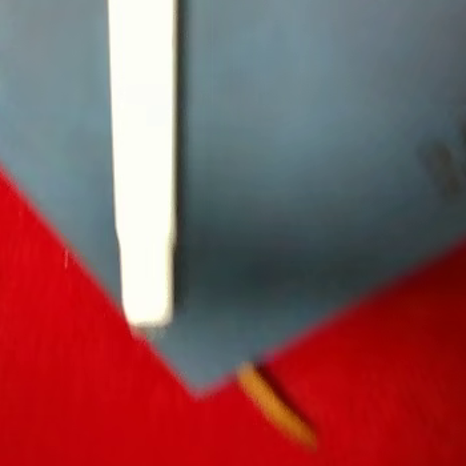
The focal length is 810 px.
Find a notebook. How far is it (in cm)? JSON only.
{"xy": [349, 49], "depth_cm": 22.2}
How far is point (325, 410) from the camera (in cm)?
27.7
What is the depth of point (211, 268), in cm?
24.1
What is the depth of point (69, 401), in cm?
26.9
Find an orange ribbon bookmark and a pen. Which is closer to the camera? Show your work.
Orange ribbon bookmark: pixel (276, 406), depth ≈ 26.9 cm
Pen: pixel (143, 116), depth ≈ 21.7 cm
Compare the depths: 21.7 < 26.9
Closer: pen
